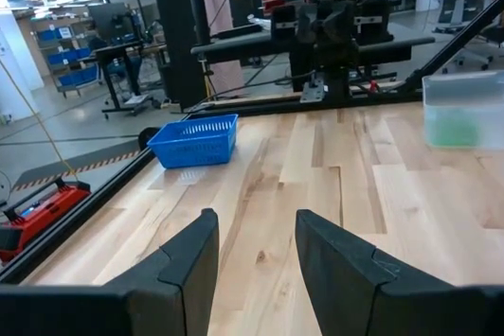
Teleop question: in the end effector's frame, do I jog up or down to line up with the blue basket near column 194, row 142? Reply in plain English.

You'd move down.

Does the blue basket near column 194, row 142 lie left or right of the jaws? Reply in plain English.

I'd say left.

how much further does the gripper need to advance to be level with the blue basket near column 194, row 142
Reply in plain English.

Approx. 40.9 centimetres.

